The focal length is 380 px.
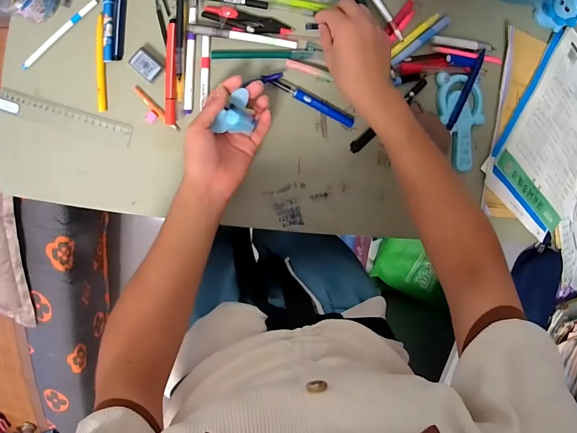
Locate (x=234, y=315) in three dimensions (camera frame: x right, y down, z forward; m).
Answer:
(-0.059, 0.111, 0.416)

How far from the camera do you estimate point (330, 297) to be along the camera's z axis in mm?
448

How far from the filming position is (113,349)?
0.31m

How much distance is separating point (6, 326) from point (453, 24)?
3.768 feet

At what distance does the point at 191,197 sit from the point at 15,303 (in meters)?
0.67

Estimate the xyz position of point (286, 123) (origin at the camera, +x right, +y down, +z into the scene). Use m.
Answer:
(-0.002, -0.113, 0.454)

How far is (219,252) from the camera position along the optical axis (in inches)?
25.04

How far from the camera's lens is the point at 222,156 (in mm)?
394

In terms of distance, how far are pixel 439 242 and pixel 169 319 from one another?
10.55 inches

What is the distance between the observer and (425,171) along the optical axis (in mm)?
350

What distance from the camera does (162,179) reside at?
441 millimetres

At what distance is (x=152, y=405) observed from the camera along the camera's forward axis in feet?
1.05

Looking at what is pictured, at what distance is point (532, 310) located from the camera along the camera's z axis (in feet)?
1.89

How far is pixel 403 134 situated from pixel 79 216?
0.73m

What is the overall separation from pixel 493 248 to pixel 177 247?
30.4 cm

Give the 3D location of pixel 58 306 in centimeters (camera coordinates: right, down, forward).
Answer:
(-53.4, 23.0, 76.5)

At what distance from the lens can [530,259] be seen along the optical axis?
561mm

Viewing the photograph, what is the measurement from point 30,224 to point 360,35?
0.76 m
